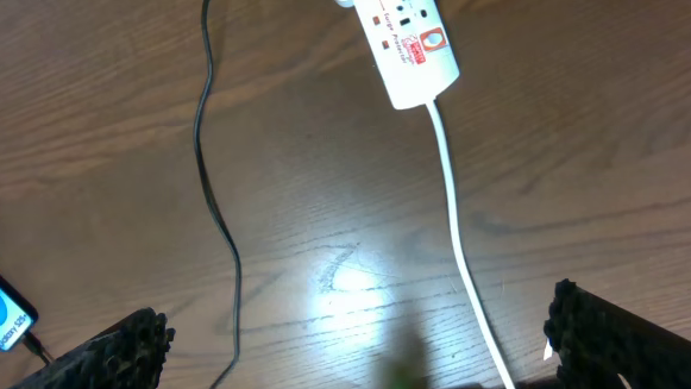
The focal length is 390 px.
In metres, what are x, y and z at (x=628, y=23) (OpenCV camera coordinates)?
(0.244, -0.148, 0.329)

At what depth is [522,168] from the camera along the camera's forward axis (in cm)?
36.7

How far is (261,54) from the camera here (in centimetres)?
37.6

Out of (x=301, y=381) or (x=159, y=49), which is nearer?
(x=159, y=49)

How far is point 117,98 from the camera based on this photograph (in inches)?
15.95

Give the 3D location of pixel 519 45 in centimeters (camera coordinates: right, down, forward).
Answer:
(15.6, -13.4, 34.4)

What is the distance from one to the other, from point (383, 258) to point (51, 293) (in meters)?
0.41

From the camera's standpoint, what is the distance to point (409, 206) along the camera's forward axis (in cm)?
38.9

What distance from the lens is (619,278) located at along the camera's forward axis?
37.7 centimetres

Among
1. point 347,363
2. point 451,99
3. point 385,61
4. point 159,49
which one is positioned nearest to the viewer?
point 385,61

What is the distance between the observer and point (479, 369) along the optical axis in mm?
418

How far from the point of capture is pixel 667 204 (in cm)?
35.7

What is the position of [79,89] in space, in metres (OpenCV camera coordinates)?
(-0.289, -0.113, 0.409)

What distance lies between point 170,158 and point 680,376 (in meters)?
0.43

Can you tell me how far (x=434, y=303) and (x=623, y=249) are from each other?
188mm

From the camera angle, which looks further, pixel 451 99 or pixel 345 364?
pixel 345 364

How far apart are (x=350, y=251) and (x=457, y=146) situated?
0.15 m

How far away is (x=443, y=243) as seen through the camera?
39.3 centimetres

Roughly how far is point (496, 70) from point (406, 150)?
109 mm

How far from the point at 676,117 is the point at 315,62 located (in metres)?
0.33

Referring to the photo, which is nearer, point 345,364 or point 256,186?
point 256,186

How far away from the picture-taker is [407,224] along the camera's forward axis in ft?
1.29

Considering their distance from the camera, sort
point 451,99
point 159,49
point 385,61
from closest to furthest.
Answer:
point 385,61, point 451,99, point 159,49
